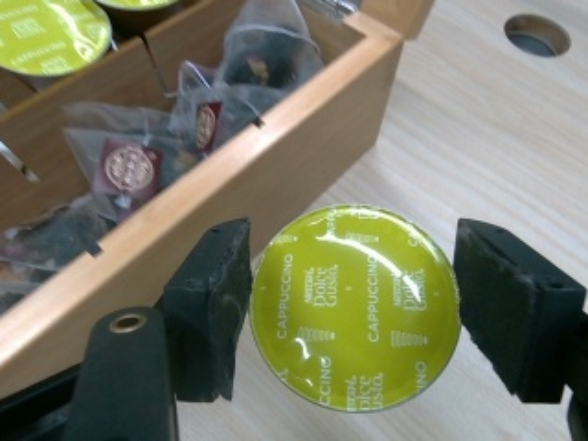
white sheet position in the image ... Can't see any white sheet.
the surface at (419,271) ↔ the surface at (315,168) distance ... 0.112m.
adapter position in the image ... Not visible.
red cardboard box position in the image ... Not in view.
